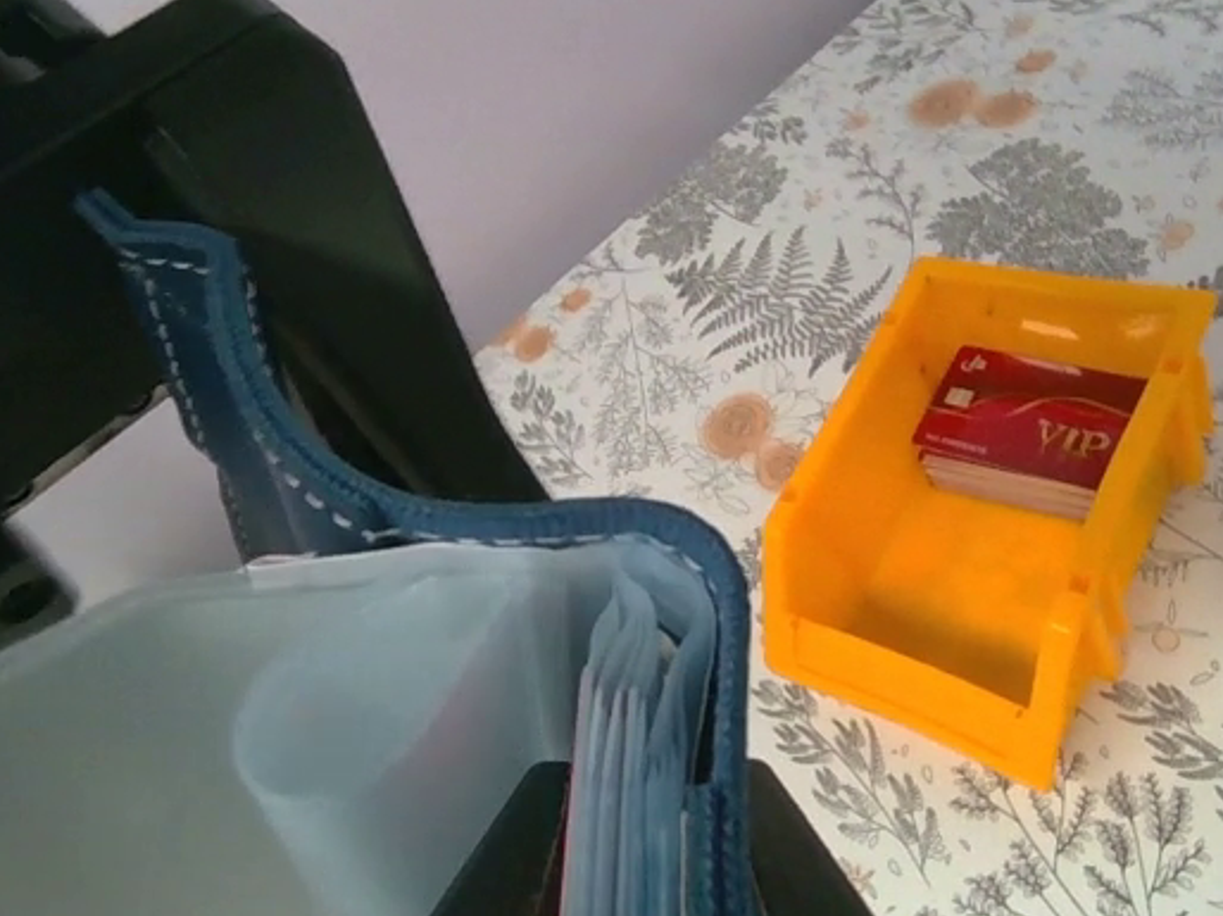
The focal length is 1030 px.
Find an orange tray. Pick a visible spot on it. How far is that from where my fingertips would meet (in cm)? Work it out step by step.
Where the fingertips would meet: pixel (662, 815), depth ≈ 9.5 cm
Orange tray: pixel (943, 595), depth ≈ 42.8 cm
Forward = object depth - fingertip depth = 42.8 - 9.5 = 33.3 cm
Right of the fingertips ≈ 12.4 cm
Down from the fingertips ≈ 2.7 cm
Distance = √(forward² + right² + down²) = √(33.3² + 12.4² + 2.7²) = 35.6 cm
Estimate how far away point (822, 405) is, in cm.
51.7
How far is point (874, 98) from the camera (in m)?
0.63
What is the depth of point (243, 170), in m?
0.10
